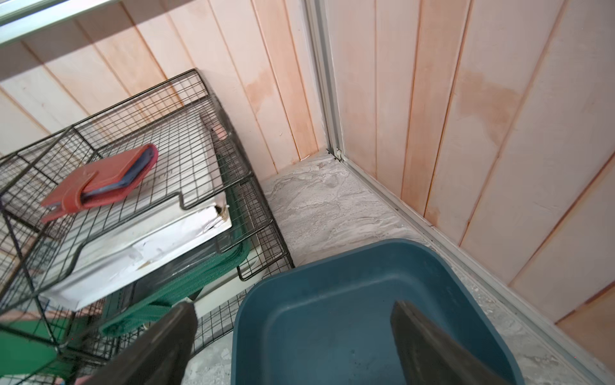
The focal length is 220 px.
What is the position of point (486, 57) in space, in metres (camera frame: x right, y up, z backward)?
(0.188, 0.121, -0.211)

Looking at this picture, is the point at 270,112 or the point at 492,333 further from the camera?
the point at 270,112

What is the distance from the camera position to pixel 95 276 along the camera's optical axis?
208mm

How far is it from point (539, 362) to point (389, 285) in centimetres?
15.1

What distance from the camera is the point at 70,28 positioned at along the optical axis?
31.7 cm

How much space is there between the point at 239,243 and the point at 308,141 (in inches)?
15.01

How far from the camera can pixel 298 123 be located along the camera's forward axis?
54.1 centimetres

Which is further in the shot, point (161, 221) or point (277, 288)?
point (277, 288)

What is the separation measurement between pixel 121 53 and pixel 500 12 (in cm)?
49.7

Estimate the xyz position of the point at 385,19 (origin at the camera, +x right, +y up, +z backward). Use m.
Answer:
(0.125, 0.219, -0.297)

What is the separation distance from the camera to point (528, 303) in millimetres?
269

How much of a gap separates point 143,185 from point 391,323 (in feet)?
0.97

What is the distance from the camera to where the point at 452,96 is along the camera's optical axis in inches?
10.19

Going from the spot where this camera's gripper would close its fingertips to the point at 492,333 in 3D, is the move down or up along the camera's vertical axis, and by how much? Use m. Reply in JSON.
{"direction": "down", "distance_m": 0.066}

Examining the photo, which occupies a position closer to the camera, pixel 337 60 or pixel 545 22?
pixel 545 22

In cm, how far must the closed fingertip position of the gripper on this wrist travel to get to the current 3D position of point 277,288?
21.3

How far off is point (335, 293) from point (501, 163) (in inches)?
9.94

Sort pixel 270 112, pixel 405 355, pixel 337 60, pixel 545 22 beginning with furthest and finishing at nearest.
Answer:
pixel 270 112 > pixel 337 60 > pixel 545 22 > pixel 405 355

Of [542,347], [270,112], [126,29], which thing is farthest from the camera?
[270,112]

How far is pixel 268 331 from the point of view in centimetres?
30.0

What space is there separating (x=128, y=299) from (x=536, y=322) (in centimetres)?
47.3

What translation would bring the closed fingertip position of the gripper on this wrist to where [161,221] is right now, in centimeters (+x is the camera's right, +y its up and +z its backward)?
(-13.4, 2.1, -11.9)

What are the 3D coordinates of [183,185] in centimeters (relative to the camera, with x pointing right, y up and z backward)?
(-12.8, 0.5, -24.7)

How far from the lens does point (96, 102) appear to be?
1.228 ft

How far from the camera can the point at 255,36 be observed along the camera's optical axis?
0.41 metres

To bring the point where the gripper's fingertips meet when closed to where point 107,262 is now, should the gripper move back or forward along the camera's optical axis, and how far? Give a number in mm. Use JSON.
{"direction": "forward", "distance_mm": 112}

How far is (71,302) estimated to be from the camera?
20.9 centimetres
